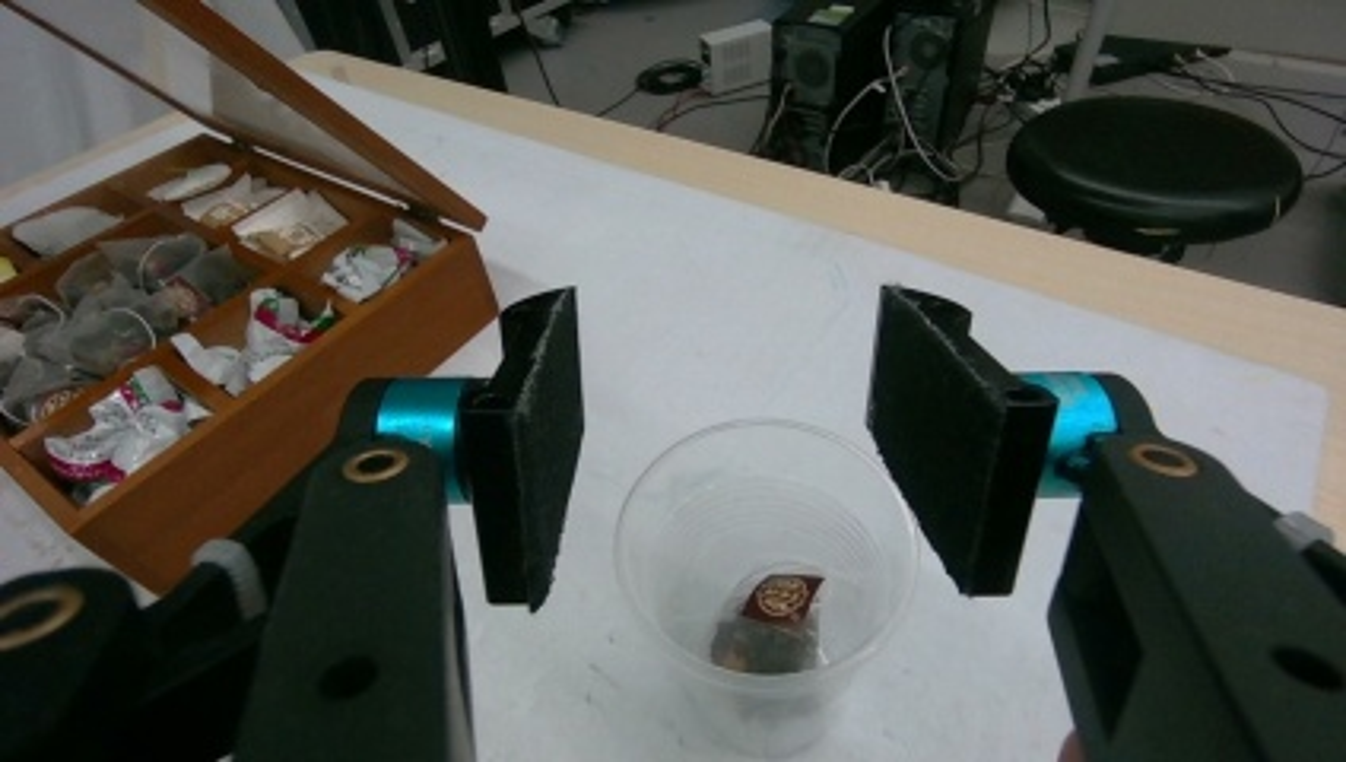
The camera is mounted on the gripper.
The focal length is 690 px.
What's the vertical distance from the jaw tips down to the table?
Approximately 150mm.
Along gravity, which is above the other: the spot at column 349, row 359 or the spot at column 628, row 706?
The spot at column 349, row 359.
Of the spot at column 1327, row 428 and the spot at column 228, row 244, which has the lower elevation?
The spot at column 1327, row 428.
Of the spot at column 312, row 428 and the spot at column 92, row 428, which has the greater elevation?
The spot at column 92, row 428.
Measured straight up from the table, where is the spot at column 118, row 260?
Approximately 48mm.
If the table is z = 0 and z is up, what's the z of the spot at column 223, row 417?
Approximately 51mm.
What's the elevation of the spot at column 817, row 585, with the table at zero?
Approximately 46mm.
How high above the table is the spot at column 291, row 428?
Approximately 27mm.
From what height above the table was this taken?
Approximately 236mm.
